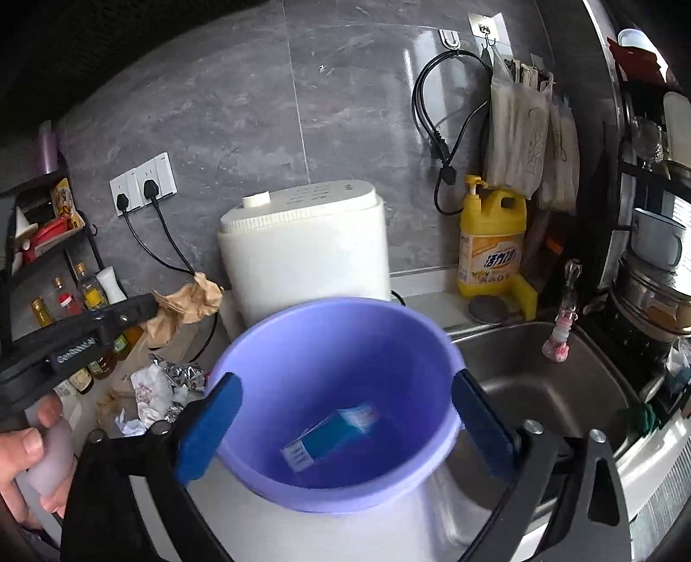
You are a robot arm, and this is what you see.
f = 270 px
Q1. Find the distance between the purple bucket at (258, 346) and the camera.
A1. 23.9 cm.

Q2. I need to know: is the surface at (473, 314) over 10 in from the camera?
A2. Yep.

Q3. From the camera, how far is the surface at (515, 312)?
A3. 43.6 cm.

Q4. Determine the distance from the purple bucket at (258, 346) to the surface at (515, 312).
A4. 45.3 cm.

